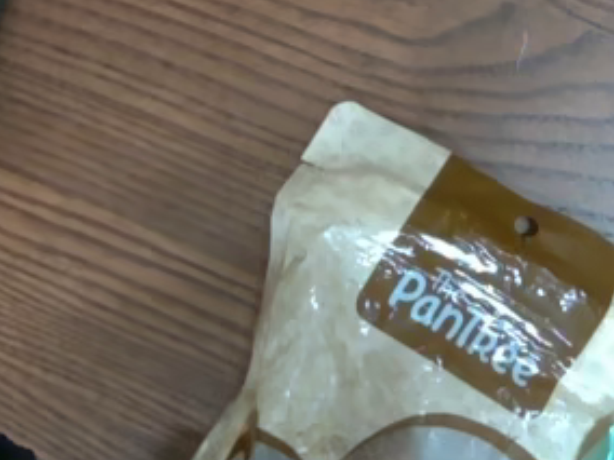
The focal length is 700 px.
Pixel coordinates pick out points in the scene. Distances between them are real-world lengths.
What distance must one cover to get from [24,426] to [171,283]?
0.08 meters

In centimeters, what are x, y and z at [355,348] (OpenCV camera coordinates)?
(1.6, 3.7, 22.0)

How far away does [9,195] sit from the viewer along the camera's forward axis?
0.28 meters

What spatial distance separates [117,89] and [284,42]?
0.07 m

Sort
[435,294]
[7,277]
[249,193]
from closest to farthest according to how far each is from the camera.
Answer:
[435,294] → [249,193] → [7,277]

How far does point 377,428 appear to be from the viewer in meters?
0.22

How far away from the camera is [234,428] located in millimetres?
227

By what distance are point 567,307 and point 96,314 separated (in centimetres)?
17.1

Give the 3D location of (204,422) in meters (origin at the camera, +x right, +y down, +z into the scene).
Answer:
(-0.037, 0.071, 0.262)

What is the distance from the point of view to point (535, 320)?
218mm

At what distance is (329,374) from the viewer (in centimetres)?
21.9

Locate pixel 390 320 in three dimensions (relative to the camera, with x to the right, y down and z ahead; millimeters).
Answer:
(27, 29, 221)

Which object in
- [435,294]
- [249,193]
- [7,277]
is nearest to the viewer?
[435,294]

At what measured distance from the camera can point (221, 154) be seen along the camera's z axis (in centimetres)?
26.2

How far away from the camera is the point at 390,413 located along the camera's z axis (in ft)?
0.72

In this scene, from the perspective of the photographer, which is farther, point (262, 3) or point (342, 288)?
point (262, 3)

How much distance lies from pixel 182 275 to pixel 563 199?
0.456 ft

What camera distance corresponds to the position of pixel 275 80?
0.26 metres

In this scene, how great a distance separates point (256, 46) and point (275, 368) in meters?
0.12

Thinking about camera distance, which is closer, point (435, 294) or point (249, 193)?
point (435, 294)

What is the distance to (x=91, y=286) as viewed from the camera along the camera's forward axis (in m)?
0.27

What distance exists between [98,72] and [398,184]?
0.413 ft

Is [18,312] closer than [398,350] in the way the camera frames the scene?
No
